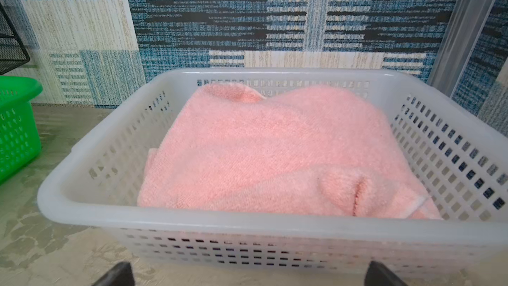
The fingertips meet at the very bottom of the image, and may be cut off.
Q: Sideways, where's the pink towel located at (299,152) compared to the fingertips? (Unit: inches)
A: right: 1.6 inches
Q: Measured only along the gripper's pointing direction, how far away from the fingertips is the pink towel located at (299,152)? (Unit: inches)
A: 4.1 inches
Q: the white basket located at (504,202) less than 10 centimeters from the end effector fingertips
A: no
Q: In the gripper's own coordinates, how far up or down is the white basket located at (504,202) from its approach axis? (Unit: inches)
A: down: 1.3 inches
